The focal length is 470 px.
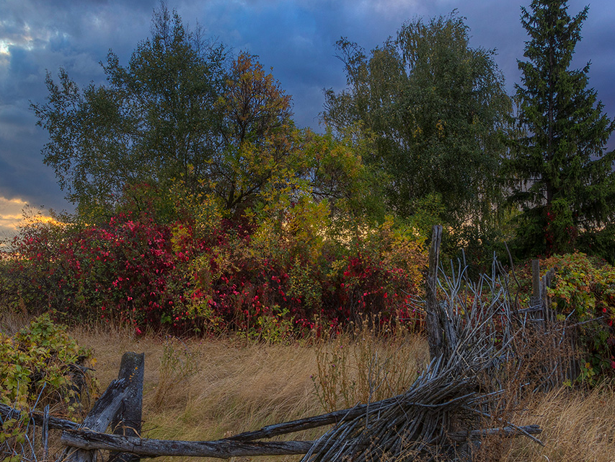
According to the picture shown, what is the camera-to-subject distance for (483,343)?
3366mm

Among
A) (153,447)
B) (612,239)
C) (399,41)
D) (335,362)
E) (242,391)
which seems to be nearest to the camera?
(153,447)

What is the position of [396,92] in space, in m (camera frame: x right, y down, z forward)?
(3.78, -6.07, 22.61)

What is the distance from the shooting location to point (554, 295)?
241 inches

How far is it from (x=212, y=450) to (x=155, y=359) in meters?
4.62

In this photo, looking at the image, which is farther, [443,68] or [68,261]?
[443,68]

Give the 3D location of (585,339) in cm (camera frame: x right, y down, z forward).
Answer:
(336, 137, 617)

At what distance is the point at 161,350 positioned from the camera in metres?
7.50

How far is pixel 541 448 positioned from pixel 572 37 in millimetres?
21228

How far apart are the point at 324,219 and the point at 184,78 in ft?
22.6

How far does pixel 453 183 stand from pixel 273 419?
18.2m

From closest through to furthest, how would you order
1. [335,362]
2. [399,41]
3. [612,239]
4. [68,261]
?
1. [335,362]
2. [68,261]
3. [612,239]
4. [399,41]

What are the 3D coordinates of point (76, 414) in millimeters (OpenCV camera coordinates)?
(-1887, 1495, 3486)

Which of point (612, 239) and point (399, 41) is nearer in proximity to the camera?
point (612, 239)

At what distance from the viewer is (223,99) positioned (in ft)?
45.2

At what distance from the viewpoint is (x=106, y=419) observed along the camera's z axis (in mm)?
2748

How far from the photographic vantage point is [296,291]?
9426 mm

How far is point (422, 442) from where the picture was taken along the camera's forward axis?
108 inches

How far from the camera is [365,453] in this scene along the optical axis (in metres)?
2.65

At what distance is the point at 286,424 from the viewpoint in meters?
2.62

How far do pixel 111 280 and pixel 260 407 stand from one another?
5.87 meters

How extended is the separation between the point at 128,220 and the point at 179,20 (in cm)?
824
